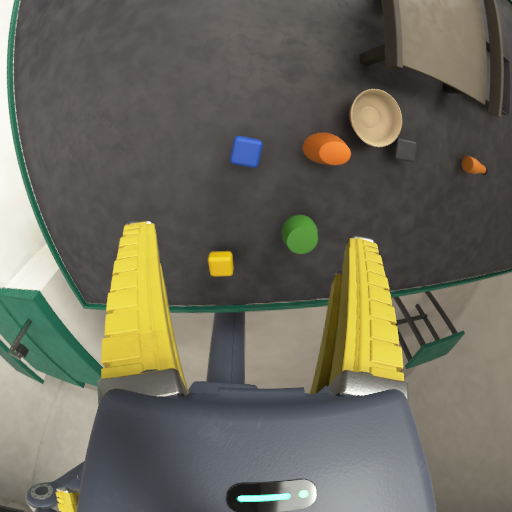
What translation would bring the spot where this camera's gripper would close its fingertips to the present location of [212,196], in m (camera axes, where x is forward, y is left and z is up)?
(0.354, 0.098, 0.137)

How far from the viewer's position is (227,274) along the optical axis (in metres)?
0.56

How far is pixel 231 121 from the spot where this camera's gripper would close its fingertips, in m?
0.38

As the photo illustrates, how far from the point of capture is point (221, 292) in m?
0.68

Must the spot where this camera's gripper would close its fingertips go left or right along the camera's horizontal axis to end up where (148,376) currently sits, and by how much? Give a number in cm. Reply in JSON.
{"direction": "left", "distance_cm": 2.6}

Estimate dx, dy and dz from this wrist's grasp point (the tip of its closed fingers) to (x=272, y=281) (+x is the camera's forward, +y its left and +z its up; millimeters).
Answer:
(507, -52, -76)

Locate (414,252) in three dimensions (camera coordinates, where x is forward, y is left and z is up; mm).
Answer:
(610, -522, 12)

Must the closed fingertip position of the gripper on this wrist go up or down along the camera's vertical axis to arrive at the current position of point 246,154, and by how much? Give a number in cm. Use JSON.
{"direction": "up", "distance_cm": 18.8}

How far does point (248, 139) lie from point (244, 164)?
4.9cm

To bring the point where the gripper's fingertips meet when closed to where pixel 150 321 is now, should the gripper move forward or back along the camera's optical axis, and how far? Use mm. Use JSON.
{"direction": "back", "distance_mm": 79}

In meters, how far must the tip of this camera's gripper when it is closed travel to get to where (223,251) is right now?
0.45

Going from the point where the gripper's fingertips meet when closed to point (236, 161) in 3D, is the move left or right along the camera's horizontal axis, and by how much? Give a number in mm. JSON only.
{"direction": "left", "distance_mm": 34}

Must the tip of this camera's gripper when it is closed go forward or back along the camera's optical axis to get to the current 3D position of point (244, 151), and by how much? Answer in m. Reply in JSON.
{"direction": "forward", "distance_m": 0.238}

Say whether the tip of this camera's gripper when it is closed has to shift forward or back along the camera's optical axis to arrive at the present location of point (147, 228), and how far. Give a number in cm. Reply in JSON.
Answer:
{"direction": "back", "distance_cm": 2.8}

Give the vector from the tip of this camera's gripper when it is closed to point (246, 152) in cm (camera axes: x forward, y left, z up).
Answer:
(23.9, 1.5, 19.2)

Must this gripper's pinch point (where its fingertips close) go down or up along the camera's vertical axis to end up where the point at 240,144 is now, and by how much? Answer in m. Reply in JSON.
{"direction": "up", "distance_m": 0.204}

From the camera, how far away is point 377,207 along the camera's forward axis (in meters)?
0.52

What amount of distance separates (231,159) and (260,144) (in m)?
0.06

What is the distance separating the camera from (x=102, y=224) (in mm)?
524

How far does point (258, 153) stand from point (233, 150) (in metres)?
0.05
